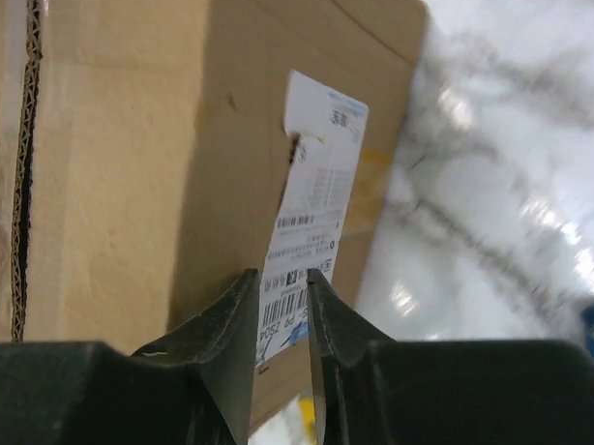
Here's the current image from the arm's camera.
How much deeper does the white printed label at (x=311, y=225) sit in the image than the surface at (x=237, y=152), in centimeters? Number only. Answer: 5.6
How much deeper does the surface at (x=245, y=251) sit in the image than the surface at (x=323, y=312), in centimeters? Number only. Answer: 4.3
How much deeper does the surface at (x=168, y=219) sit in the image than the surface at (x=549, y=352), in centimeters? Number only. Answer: 8.0
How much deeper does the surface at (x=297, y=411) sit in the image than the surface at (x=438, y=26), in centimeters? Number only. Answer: 7.4
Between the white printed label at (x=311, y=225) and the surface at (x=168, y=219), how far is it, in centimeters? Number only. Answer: 7.9
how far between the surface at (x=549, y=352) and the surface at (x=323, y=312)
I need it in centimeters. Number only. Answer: 6.7
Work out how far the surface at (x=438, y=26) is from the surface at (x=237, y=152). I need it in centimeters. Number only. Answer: 18.8
